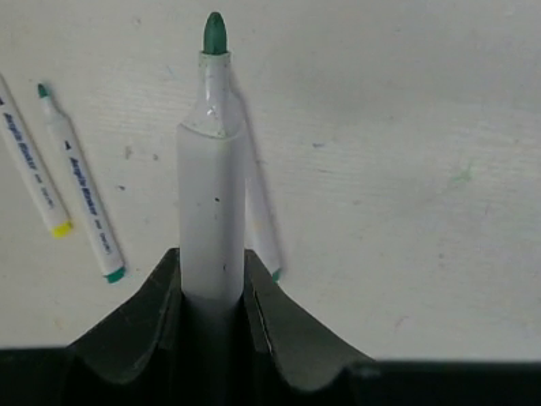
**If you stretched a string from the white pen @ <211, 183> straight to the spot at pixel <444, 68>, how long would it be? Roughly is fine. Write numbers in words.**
sixteen centimetres

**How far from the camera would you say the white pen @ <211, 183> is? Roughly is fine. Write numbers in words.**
nine centimetres

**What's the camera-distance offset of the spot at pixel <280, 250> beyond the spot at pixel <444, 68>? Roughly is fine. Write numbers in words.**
five centimetres

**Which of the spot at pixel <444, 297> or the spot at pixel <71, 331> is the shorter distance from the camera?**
the spot at pixel <444, 297>

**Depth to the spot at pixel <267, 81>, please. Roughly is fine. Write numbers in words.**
twenty-four centimetres

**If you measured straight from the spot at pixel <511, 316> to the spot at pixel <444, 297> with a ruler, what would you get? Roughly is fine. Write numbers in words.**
three centimetres

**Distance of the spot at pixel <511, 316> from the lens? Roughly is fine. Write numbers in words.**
twenty-six centimetres

